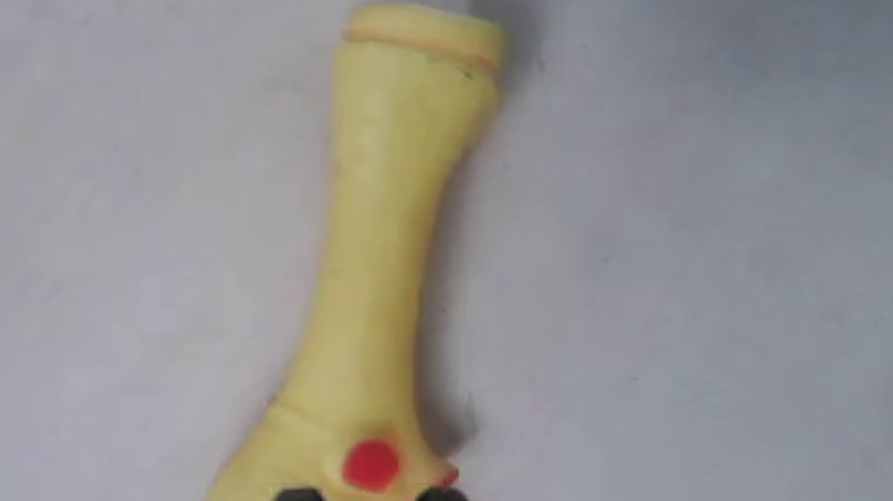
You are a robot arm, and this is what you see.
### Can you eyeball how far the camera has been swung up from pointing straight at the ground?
7°

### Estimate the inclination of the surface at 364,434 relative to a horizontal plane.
20°

